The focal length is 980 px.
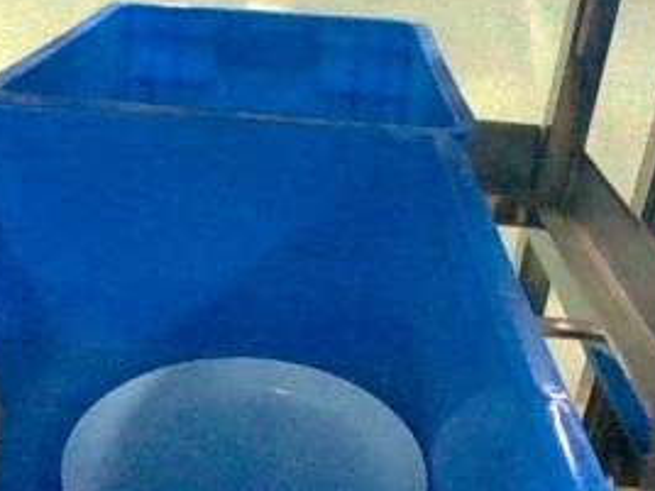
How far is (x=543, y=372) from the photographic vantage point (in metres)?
0.36

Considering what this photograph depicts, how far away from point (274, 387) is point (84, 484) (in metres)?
0.13

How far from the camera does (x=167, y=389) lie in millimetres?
574

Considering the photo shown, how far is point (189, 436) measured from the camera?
55.1cm

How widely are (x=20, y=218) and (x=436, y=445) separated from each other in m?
0.28

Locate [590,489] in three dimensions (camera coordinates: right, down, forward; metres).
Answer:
(0.076, 0.071, 0.301)

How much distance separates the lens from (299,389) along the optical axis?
58.0 cm

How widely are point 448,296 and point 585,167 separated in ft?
1.79

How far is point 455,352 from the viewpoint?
476mm

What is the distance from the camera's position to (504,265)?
1.425ft

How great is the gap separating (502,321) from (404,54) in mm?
690

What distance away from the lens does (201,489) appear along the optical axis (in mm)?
516

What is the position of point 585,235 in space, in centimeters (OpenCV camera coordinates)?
(24.2, -1.1, 96.1)

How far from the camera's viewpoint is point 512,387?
0.37 meters

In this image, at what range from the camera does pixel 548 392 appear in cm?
34.8

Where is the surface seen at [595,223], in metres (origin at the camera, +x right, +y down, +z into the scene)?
(0.249, -0.022, 0.953)
